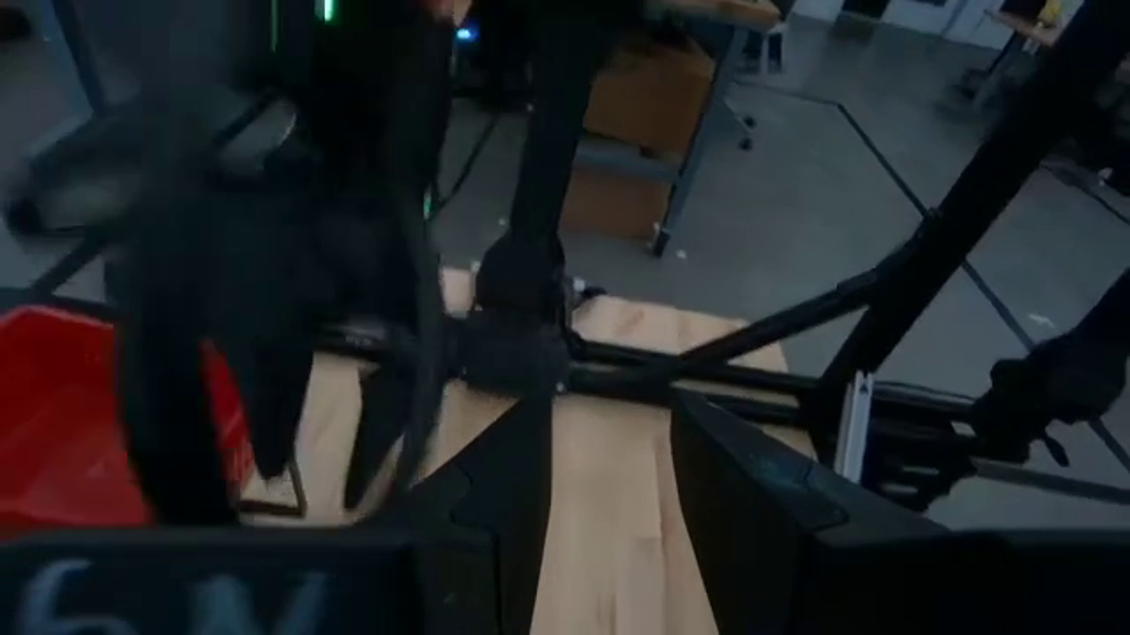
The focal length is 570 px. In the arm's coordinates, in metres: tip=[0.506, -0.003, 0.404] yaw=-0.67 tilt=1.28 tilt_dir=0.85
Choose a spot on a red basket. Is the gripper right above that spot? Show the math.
Red basket: at (41, 440)
Where the gripper would land: below the picture
Gap right in the picture ~ -0.311 m
Gap up in the picture ~ 0.169 m
Picture right, in the arm's axes = (cos(yaw), sin(yaw)) = (cos(-0.67), sin(-0.67)) = (0.784, -0.621)
Picture up, in the arm's axes = (-sin(yaw), cos(yaw)) = (0.621, 0.784)
Move = gap right * picture right + gap up * picture up = -0.311 * (0.784, -0.621) + 0.169 * (0.621, 0.784) = (-0.139, 0.326) m
New position = tip + move = (0.506, -0.003) + (-0.139, 0.326) = (0.367, 0.323) m
Distance to move = sqrt((-0.139)**2 + 0.326**2) = 0.354 m
Lined up (within 0.02 m)? 0.354 >= 0.02, so no
